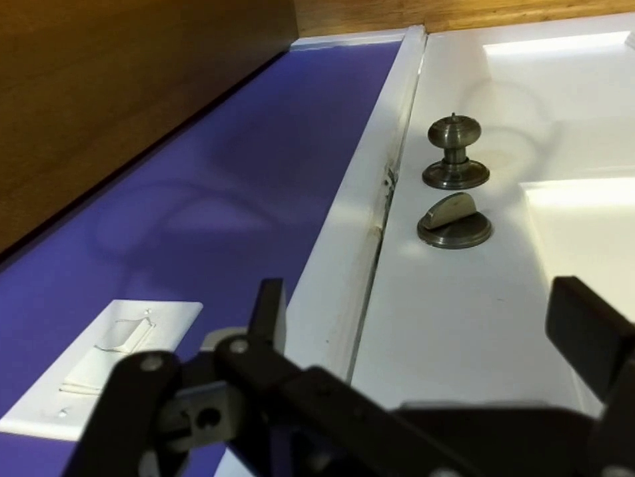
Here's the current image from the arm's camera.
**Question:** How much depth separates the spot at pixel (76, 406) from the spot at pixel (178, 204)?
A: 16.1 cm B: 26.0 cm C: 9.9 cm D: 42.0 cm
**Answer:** B: 26.0 cm

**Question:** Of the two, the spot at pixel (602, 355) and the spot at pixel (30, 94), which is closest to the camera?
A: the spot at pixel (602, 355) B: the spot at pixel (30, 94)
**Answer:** A: the spot at pixel (602, 355)

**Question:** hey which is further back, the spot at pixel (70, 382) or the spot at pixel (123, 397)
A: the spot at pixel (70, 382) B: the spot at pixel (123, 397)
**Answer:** A: the spot at pixel (70, 382)

